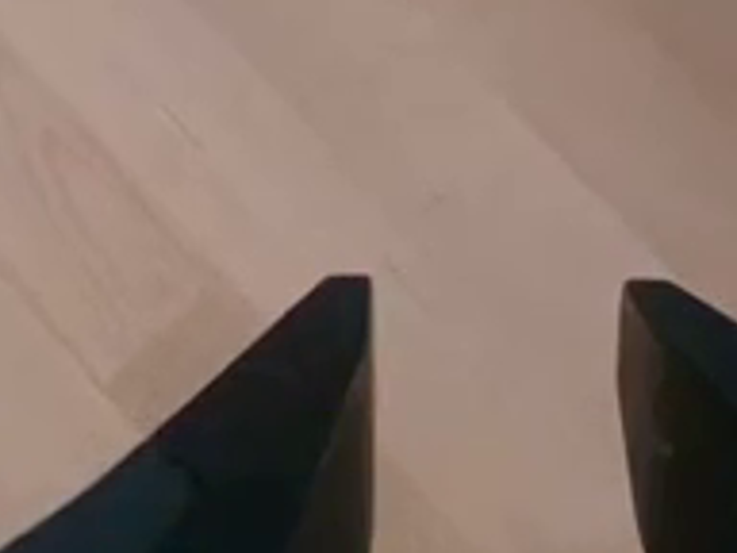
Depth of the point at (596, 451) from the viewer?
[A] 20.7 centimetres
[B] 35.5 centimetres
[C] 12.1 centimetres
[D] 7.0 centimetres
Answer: B
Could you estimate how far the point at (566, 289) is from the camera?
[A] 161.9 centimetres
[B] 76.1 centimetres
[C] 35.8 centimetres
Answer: C
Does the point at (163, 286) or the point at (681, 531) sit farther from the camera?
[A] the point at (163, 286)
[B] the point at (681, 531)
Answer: A
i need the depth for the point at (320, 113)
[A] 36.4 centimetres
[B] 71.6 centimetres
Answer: A
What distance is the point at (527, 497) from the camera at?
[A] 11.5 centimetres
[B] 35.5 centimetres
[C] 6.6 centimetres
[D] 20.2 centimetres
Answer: B
